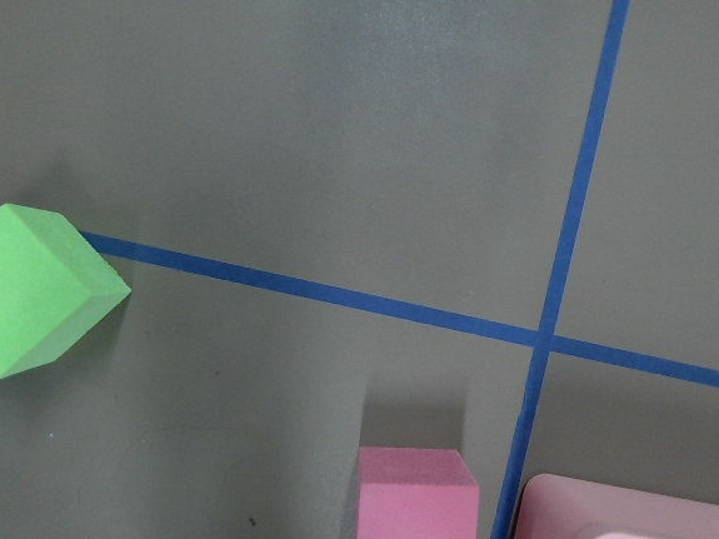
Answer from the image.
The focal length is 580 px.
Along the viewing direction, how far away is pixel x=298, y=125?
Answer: About 0.353 metres.
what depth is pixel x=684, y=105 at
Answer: Around 0.359 metres.
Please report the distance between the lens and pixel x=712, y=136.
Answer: Its depth is about 0.360 metres.
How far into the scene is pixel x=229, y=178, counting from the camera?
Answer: 0.351 metres or so.
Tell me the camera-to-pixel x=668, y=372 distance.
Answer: I'd estimate 0.357 metres.
